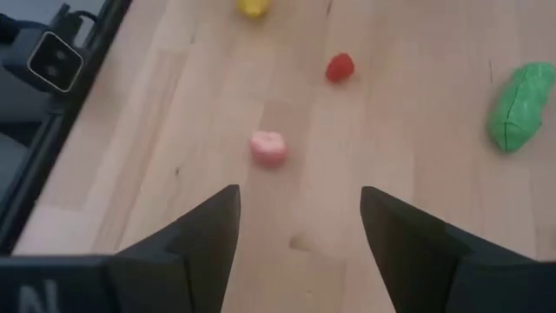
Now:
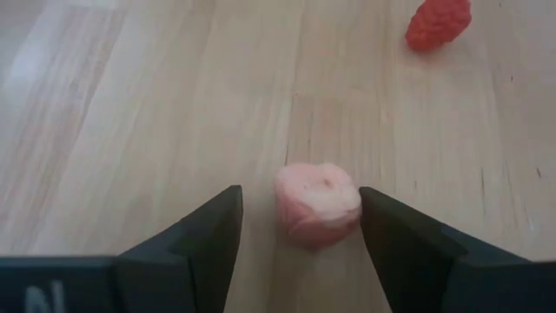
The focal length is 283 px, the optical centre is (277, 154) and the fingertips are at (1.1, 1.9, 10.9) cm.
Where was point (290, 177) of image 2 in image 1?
[255, 136]
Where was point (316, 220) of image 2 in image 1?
[262, 151]
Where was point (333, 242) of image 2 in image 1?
[275, 166]
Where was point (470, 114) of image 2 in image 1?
[351, 115]
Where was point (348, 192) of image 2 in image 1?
[278, 142]
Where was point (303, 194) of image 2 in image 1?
[259, 141]
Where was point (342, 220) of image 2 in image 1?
[272, 151]
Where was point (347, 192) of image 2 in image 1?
[278, 142]
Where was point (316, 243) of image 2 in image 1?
[267, 165]
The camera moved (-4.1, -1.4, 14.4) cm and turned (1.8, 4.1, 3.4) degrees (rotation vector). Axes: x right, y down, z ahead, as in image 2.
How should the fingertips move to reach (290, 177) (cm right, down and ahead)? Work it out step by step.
Same point in image 1: (255, 136)
Lens distortion: small
With the camera's turn undone = (255, 136) rotated by (-1.8, -4.1, -3.4) degrees = (234, 147)
Disparity in x = 234 - 290 = -56 px
Pixels from centre = 234 - 277 = -43 px
Depth = (focal length × move right - pixels from centre × move ahead) / disparity = (283 × (-4.1) - (-43) × 14.4) / (-56) = (-1160.3 - (-619.2)) / (-56) = -541.1 / (-56) = 9.7 cm
Right of the camera = (x - centre x) × depth / focal length = (290 - 277) × 9.7 / 283 = 0.4 cm
Down from the camera = (y - centre y) × depth / focal length = (177 - 154) × 9.7 / 283 = 0.8 cm
Offset = (right, down, depth) - fingertips = (0.4, 0.8, 9.7) - (1.1, 1.9, 10.9) = (-0.7, -1.1, -1.2) cm
Would the fingertips close on that exact spot? maybe
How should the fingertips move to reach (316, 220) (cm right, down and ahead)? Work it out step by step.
Same point in image 1: (262, 151)
Lens distortion: small
With the camera's turn undone = (262, 151) rotated by (-1.8, -4.1, -3.4) degrees = (242, 161)
Disparity in x = 242 - 316 = -74 px
Pixels from centre = 242 - 277 = -35 px
Depth = (focal length × move right - pixels from centre × move ahead) / disparity = (283 × (-4.1) - (-35) × 14.4) / (-74) = (-1160.3 - (-504)) / (-74) = -656.3 / (-74) = 8.9 cm
Right of the camera = (x - centre x) × depth / focal length = (316 - 277) × 8.9 / 283 = 1.2 cm
Down from the camera = (y - centre y) × depth / focal length = (220 - 154) × 8.9 / 283 = 2.1 cm
Offset = (right, down, depth) - fingertips = (1.2, 2.1, 8.9) - (1.1, 1.9, 10.9) = (0.1, 0.2, -2.0) cm
Would the fingertips close on that exact spot? yes
